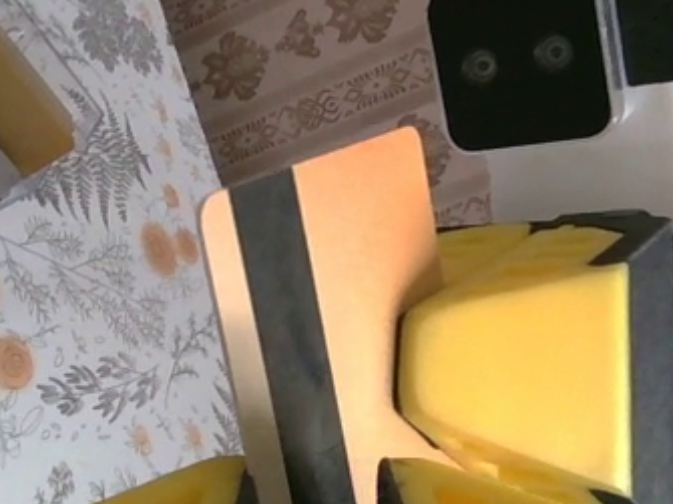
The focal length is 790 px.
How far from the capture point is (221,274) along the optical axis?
0.269ft

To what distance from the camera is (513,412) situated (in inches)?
4.46

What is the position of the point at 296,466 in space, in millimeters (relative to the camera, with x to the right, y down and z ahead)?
(-5, 25, 92)

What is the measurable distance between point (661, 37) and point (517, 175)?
4.6cm

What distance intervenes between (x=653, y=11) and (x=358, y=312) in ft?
0.387

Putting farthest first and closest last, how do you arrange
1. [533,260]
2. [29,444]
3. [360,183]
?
[29,444] > [533,260] > [360,183]

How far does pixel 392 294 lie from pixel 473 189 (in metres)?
0.587

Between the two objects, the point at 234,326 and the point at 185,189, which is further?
the point at 185,189

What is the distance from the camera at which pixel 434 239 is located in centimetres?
12.3

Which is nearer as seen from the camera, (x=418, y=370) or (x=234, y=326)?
(x=234, y=326)

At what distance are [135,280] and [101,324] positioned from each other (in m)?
0.055

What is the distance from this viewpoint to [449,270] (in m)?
0.136

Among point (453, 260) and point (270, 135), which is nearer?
point (453, 260)

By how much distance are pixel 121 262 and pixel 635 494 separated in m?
0.427

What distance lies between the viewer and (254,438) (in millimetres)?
86

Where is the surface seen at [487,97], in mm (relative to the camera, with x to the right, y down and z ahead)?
(36, -37, 187)

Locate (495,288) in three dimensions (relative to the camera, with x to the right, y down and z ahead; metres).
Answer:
(0.024, 0.005, 0.120)

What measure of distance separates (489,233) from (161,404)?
0.372m

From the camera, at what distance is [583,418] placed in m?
0.115

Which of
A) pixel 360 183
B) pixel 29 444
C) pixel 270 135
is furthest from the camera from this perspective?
pixel 270 135

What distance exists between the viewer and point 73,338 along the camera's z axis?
43.5 cm

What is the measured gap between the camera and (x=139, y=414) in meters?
0.469

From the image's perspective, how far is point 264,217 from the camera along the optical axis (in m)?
0.087
